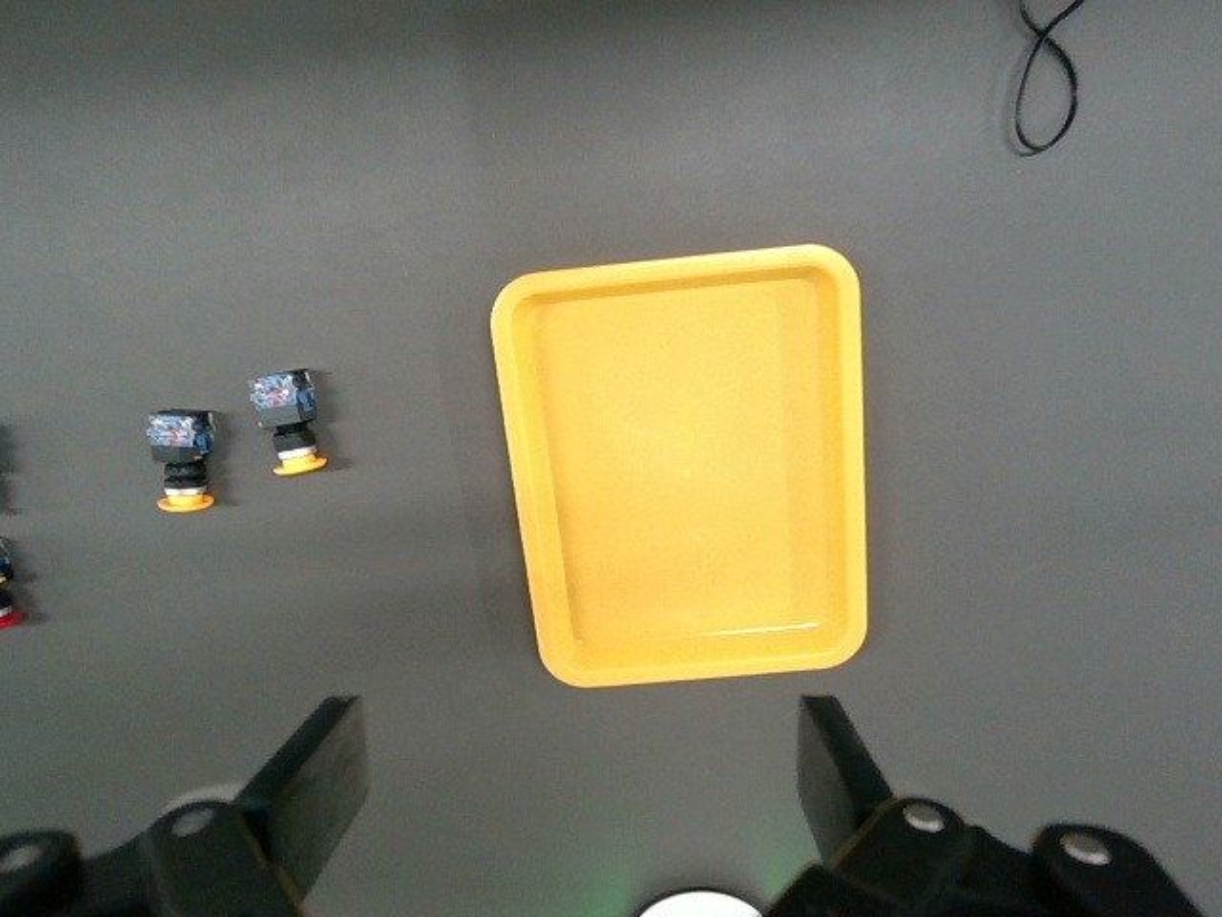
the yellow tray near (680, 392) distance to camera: 573 mm
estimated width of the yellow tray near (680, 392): 266 mm
